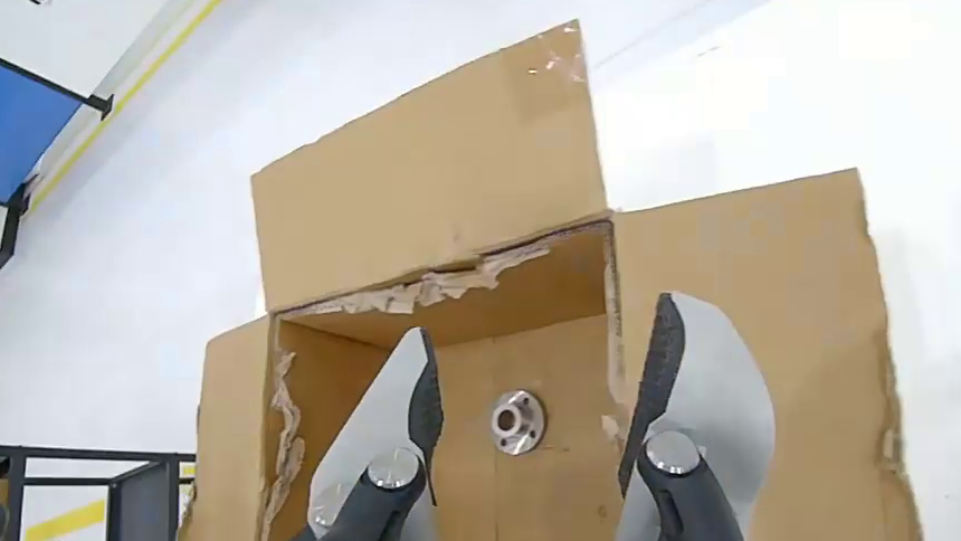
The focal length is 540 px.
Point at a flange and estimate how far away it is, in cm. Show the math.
Position in the image: (514, 418)
Edge pixels: (511, 391), (526, 453)
Size in the image = √((526 - 511)² + (453 - 391)²) = 64 px
Physical size ≈ 5.5 cm
Distance = focal length × physical size / size in the image = 540 × 5.5 / 64 = 46.4 cm
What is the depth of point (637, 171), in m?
0.48
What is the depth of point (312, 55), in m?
2.09
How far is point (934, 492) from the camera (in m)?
0.32
